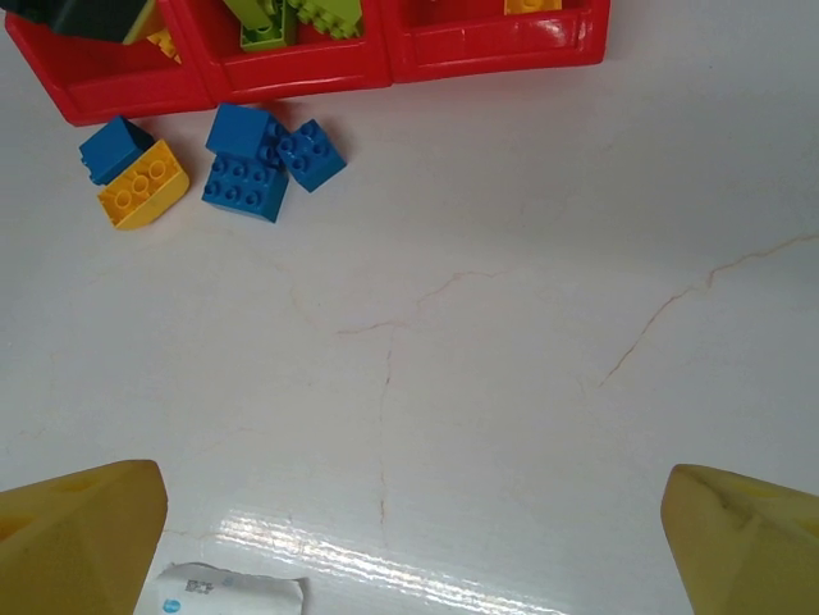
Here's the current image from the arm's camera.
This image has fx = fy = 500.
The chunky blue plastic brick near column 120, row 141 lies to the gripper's left.
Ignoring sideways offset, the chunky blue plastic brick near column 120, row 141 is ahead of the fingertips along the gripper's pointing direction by 28.3 cm.
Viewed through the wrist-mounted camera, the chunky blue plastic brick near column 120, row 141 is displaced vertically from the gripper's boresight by 2.1 cm up.
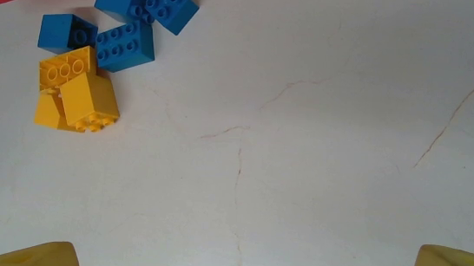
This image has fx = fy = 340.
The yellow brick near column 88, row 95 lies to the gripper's left.
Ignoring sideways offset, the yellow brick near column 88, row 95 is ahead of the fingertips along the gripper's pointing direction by 20.3 cm.
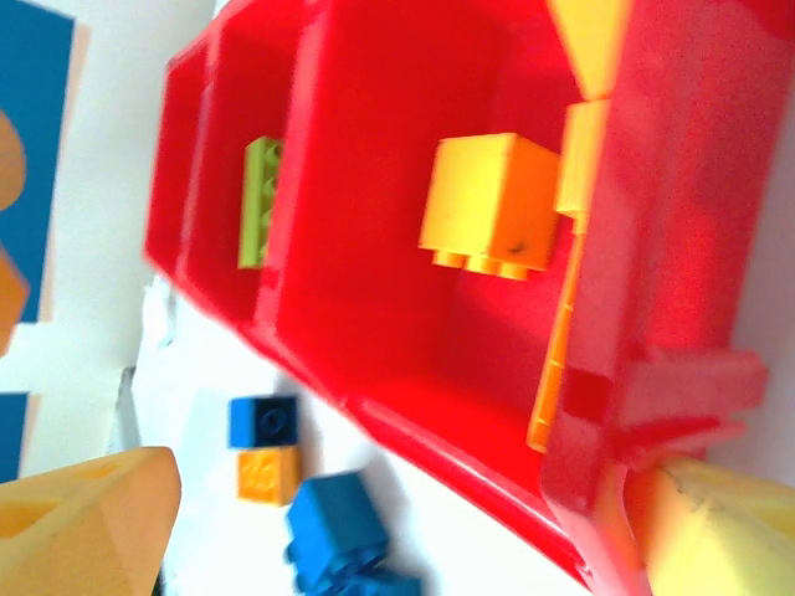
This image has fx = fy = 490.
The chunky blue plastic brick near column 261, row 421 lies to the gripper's left.
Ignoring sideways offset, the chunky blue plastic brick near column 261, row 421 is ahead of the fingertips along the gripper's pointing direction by 16.2 cm.
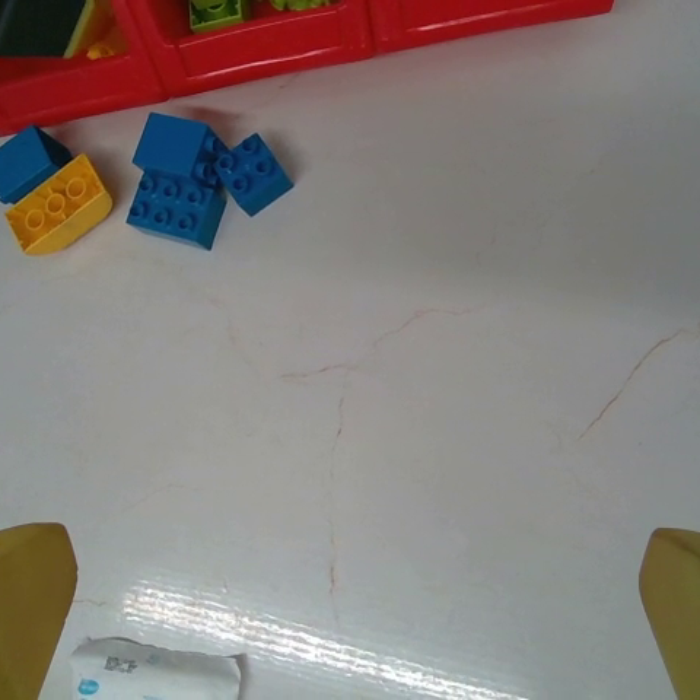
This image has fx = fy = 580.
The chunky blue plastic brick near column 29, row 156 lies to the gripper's left.
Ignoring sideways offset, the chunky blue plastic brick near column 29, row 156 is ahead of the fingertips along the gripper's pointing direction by 28.2 cm.
